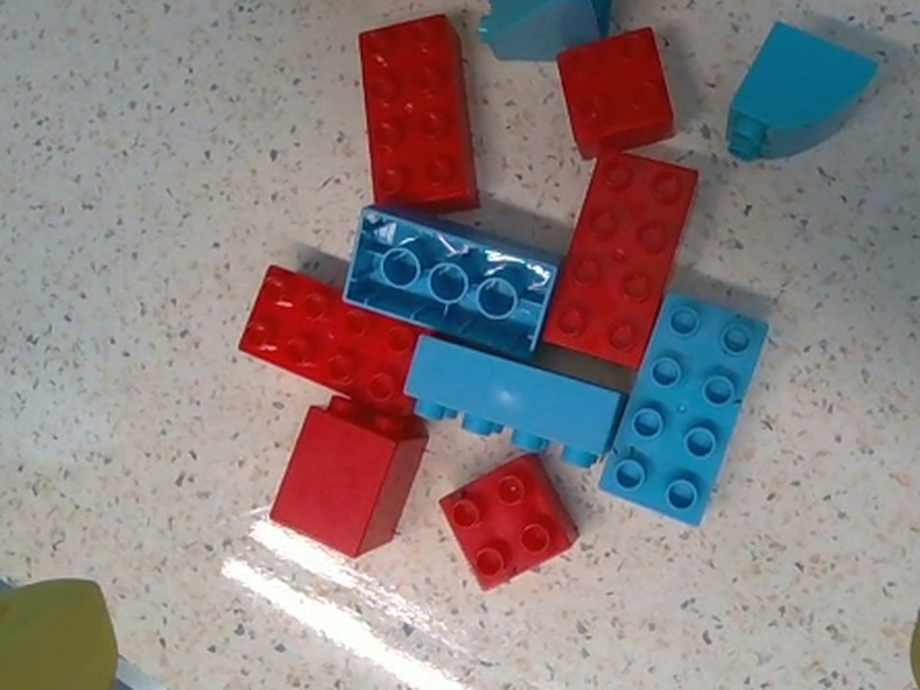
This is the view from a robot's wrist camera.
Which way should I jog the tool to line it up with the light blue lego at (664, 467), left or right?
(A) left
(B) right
(B) right
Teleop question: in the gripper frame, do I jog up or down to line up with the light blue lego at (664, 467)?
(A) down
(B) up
(A) down
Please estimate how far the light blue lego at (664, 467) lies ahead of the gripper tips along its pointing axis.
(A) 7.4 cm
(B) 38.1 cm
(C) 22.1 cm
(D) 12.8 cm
(D) 12.8 cm
